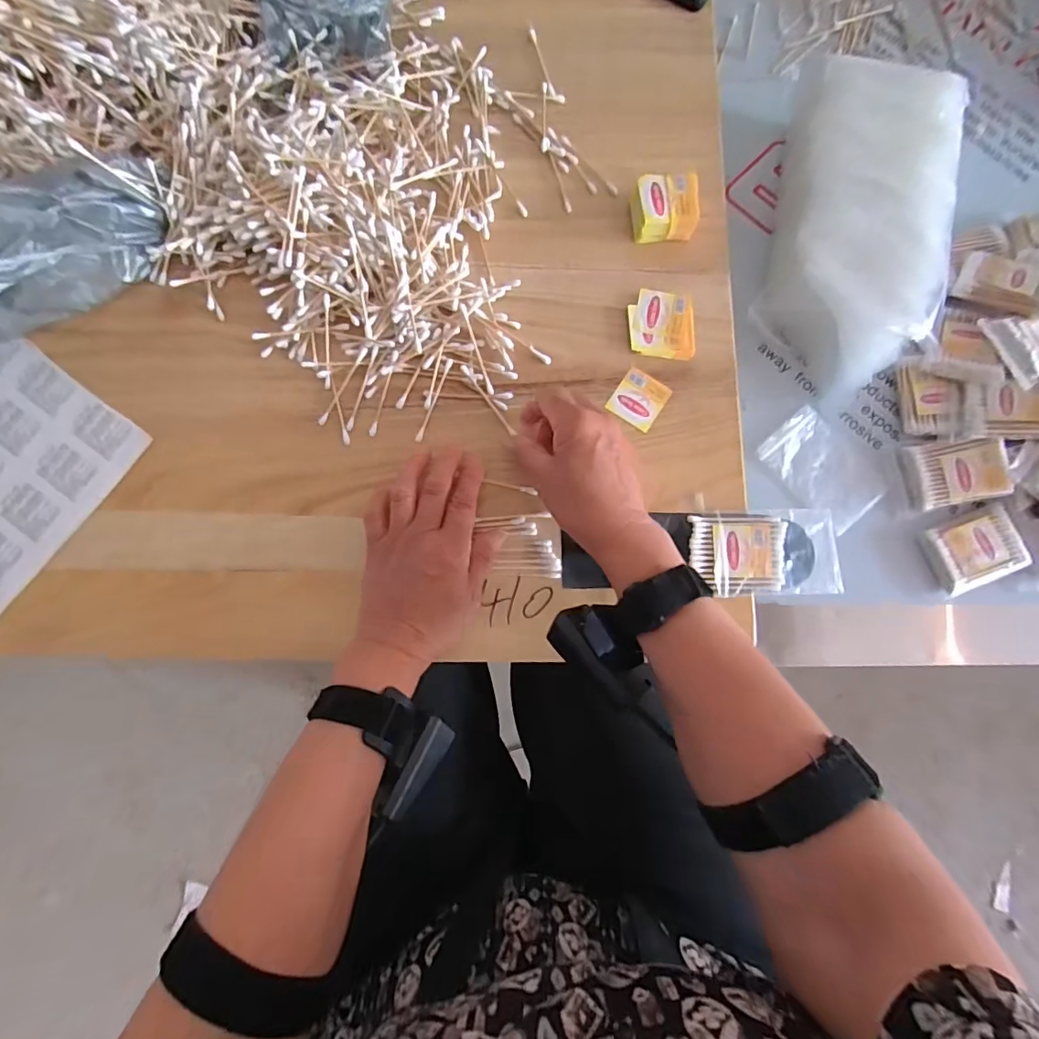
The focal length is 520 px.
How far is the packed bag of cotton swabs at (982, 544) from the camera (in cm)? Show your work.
Opposite edges: (930, 569), (1018, 531)
Real span ~ 8.3 cm
Span in pixels = sqrt((1018 - 930)**2 + (569 - 531)**2) = 96 px
Depth = focal length * real span / span in pixels = 520 * 8.3 / 96 = 45.0 cm
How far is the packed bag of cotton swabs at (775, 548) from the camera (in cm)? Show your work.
Opposite edges: (689, 556), (837, 551)
Real span ~ 11.4 cm
Span in pixels = sqrt((837 - 689)**2 + (556 - 551)**2) = 148 px
Depth = focal length * real span / span in pixels = 520 * 11.4 / 148 = 40.1 cm
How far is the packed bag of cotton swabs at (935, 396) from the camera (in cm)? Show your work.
Opposite edges: (897, 400), (984, 400)
Real span ~ 7.6 cm
Span in pixels = 984 - 897 = 87 px
Depth = focal length * real span / span in pixels = 520 * 7.6 / 87 = 45.4 cm
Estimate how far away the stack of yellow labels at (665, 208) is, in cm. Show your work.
Opposite edges: (662, 174), (662, 242)
Real span ~ 5.6 cm
Span in pixels = 242 - 174 = 68 px
Depth = focal length * real span / span in pixels = 520 * 5.6 / 68 = 42.8 cm
